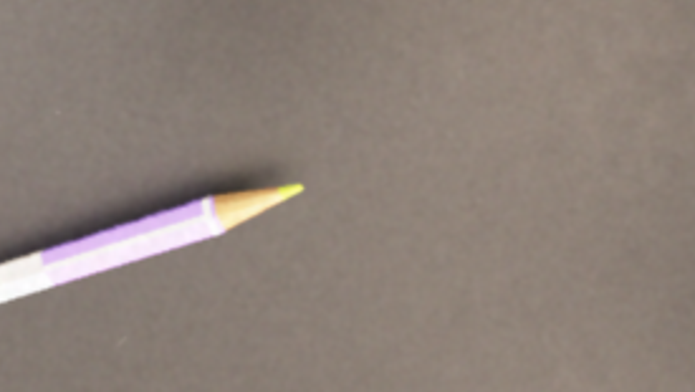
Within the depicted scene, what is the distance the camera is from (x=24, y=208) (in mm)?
199

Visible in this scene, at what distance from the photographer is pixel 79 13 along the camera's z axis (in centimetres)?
16.9

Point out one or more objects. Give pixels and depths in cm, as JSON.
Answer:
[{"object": "pencil", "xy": [104, 249], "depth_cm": 19.9}]

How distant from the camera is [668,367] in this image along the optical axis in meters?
0.27

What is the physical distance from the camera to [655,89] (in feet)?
0.66

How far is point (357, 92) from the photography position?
190 mm

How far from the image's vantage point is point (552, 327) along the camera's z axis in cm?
25.0
